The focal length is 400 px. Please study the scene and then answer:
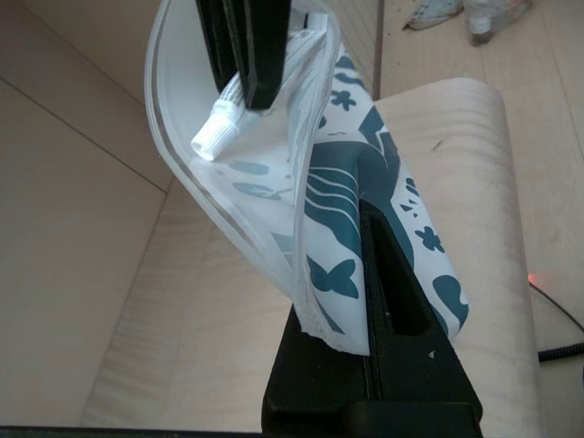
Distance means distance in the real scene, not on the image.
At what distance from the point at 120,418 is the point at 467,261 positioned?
310 mm

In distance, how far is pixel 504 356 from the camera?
21.1 cm

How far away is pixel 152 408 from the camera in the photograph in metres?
0.327

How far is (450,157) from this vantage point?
0.944ft

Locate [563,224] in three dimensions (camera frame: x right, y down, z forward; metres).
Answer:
(0.675, 0.013, 0.945)

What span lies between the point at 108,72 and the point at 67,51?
4.2cm

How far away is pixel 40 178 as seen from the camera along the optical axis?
1.267 feet

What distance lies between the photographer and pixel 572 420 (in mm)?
758

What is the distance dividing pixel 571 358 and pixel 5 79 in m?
1.057

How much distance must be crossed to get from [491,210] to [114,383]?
0.353m

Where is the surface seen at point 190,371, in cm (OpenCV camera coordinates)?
(-8.2, 12.4, 32.5)

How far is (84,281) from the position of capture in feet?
1.313

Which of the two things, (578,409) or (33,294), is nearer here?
(33,294)

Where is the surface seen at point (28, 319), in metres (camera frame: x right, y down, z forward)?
(-0.229, 0.088, 0.359)

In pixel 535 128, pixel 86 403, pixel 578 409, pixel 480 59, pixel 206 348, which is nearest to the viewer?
pixel 206 348

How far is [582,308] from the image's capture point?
33.01 inches

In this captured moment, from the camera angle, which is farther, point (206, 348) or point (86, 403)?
point (86, 403)

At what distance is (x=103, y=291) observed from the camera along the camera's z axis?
413 mm

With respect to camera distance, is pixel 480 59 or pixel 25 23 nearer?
pixel 25 23

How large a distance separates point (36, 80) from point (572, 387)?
40.90 inches

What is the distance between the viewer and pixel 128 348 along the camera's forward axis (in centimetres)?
38.5

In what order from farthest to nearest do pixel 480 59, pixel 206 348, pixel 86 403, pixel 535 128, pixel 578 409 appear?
pixel 480 59, pixel 535 128, pixel 578 409, pixel 86 403, pixel 206 348

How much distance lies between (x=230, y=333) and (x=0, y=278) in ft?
0.663
